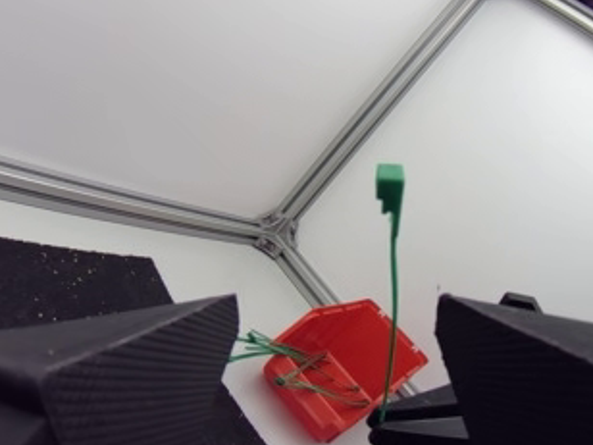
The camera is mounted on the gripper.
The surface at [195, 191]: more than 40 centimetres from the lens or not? Yes
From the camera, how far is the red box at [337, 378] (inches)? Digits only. 26.5
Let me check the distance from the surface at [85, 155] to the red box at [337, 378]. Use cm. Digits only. 50.9
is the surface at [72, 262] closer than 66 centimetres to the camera Yes
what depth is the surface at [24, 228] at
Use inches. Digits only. 18.1
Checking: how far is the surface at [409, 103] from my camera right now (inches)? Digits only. 32.6
